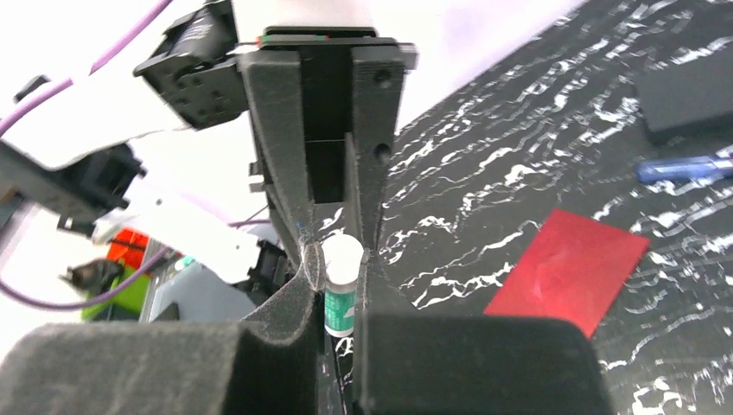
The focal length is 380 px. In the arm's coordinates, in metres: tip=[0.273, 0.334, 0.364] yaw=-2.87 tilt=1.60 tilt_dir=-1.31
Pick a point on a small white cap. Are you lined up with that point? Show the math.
Small white cap: pixel (342, 246)
Spot straight below the gripper: below the image
Error right in the image ≈ 0.006 m
Error up in the image ≈ -0.005 m, ignoring height (the point only appears above the landing spot because of the viewpoint)
Image right, in the arm's axes = (cos(yaw), sin(yaw)) = (cos(-2.87), sin(-2.87)) = (-0.963, -0.268)
Image up, in the arm's axes = (-sin(yaw), cos(yaw)) = (0.268, -0.963)
Move = error right × image right + error up × image up = 0.006 × (-0.963, -0.268) + (-0.005) × (0.268, -0.963) = (-0.007, 0.003) m
Target = tip + move = (0.273, 0.334) + (-0.007, 0.003) = (0.266, 0.337) m
Distance to move = √((-0.007)² + 0.003²) = 0.008 m
Lined up (within 0.02 m)? 0.008 < 0.02, so yes
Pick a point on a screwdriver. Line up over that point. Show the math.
Screwdriver: pixel (709, 166)
Spot straight below the gripper: below the image
Error right in the image ≈ 0.238 m
Error up in the image ≈ 0.207 m
Image right, in the arm's axes = (cos(yaw), sin(yaw)) = (cos(-2.87), sin(-2.87)) = (-0.963, -0.268)
Image up, in the arm's axes = (-sin(yaw), cos(yaw)) = (0.268, -0.963)
Move = error right × image right + error up × image up = 0.238 × (-0.963, -0.268) + 0.207 × (0.268, -0.963) = (-0.174, -0.263) m
Target = tip + move = (0.273, 0.334) + (-0.174, -0.263) = (0.099, 0.071) m
Distance to move = √((-0.174)² + (-0.263)²) = 0.315 m
Already lined up (within 0.02 m)? 0.315 ≥ 0.02, so no
